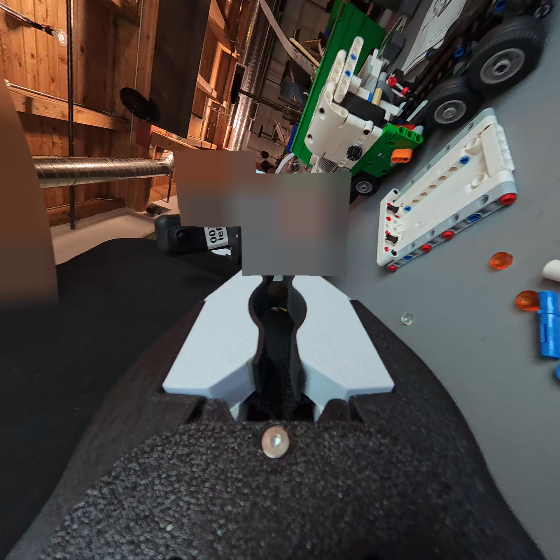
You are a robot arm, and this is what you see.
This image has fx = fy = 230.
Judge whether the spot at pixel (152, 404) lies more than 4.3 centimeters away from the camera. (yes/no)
Yes
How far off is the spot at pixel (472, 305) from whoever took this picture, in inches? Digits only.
4.6
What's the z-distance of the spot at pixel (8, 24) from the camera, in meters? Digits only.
2.040
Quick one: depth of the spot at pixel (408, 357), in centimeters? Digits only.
7.2
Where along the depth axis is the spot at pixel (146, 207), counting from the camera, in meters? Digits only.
4.171
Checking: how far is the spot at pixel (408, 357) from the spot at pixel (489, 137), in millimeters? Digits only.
143
